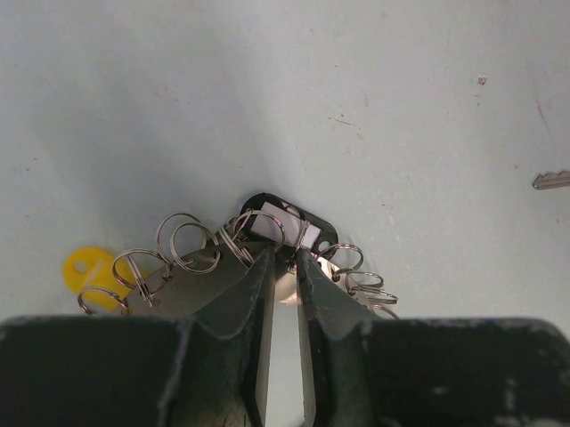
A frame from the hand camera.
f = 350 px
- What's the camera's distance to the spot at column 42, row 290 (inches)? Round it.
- approximately 6 inches
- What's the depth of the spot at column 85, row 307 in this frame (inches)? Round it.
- approximately 6 inches
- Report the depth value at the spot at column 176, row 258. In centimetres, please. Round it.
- approximately 15 centimetres
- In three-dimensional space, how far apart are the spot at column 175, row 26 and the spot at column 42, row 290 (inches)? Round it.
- approximately 5 inches
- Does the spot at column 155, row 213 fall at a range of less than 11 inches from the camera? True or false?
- true
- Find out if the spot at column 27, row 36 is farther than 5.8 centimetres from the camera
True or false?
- true
